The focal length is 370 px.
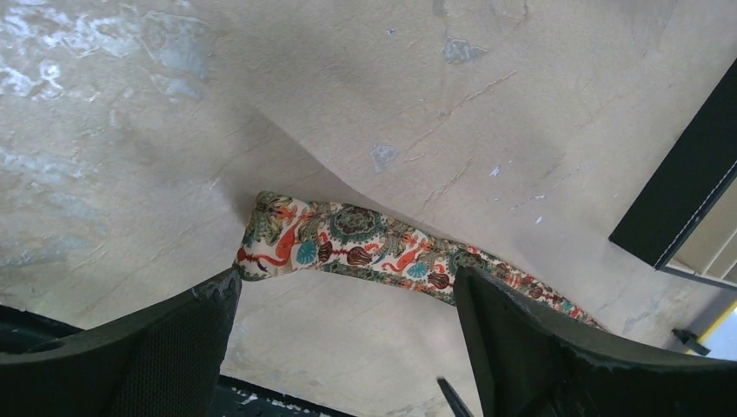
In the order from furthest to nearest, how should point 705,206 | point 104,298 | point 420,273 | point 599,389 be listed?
point 705,206 → point 420,273 → point 104,298 → point 599,389

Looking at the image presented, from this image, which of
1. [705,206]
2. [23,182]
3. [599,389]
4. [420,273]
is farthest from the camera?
[705,206]

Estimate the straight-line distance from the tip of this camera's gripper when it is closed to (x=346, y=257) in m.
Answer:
0.074

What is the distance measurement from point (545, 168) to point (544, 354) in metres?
0.212

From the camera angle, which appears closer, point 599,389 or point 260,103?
point 599,389

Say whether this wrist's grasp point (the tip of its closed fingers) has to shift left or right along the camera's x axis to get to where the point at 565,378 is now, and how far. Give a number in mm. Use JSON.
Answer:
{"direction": "right", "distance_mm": 47}

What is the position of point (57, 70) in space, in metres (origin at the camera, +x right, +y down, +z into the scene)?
(-0.124, -0.055, 0.145)

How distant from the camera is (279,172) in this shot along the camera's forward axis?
19.8 centimetres

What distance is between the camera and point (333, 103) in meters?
0.191

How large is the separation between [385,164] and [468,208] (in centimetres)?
7.6

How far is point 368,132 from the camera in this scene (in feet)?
0.673

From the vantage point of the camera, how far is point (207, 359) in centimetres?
11.9

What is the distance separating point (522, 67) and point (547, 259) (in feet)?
0.572

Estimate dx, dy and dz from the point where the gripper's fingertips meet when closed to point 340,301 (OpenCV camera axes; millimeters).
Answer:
(-16, 37, 109)

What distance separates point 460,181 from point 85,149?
7.90 inches

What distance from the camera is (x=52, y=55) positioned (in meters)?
0.142

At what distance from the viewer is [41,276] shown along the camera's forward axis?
0.179m

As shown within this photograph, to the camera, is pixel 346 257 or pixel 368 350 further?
pixel 368 350

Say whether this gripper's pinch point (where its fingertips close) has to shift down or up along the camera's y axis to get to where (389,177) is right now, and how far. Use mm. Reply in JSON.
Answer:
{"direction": "up", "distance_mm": 46}

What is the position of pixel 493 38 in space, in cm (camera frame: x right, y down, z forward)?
(6.6, -9.6, 20.6)

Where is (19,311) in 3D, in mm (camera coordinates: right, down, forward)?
(-176, 49, 183)

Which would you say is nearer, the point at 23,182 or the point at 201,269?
the point at 23,182

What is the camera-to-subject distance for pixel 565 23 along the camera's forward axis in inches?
8.58

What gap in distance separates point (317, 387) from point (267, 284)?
0.115 m

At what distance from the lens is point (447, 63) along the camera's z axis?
203 mm

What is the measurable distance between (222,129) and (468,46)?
0.136m

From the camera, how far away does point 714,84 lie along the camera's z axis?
0.294 meters
